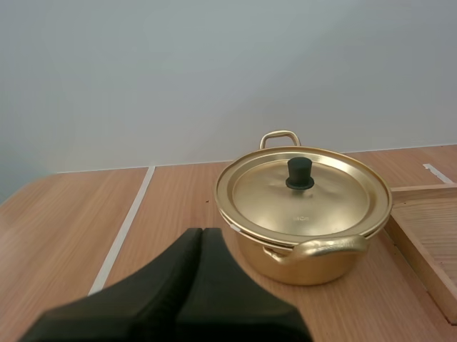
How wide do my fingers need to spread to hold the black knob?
2.1 centimeters

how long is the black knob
3.2 centimeters

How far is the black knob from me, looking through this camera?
26.4 centimeters

